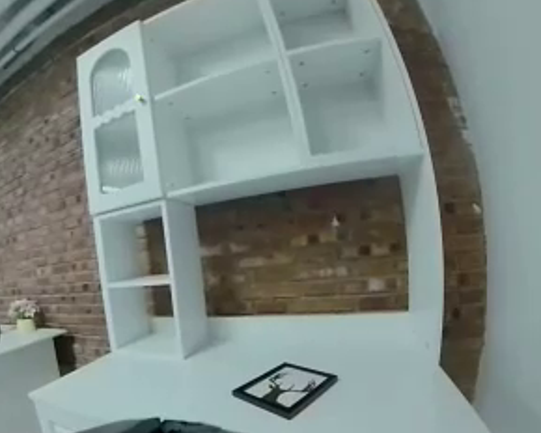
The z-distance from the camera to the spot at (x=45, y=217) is 124.5 centimetres.
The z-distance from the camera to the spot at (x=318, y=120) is 99.1 centimetres.
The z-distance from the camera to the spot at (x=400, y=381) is 60.1 centimetres.
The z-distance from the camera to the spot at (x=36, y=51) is 135.7 centimetres.
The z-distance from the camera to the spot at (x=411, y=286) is 91.0 centimetres.
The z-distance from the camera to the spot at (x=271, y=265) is 106.3 centimetres.
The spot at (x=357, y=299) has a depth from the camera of 101.6 centimetres.
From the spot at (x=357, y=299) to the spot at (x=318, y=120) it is 61.3 centimetres.
